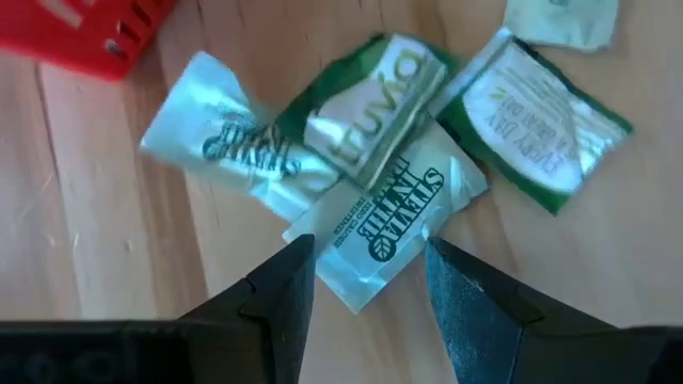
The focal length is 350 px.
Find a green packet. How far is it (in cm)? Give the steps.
Pixel: (523, 121)
Edges: (462, 71), (591, 170)
Apparent size = sqrt((591 - 462)^2 + (170 - 71)^2) = 163 px
True size ≈ 5.0 cm
Distance = focal length * true size / apparent size = 350 * 5.0 / 163 = 10.7 cm
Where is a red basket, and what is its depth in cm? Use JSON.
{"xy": [89, 35], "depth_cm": 10.1}
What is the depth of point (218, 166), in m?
0.113
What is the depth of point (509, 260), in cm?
11.0
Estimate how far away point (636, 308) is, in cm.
10.7
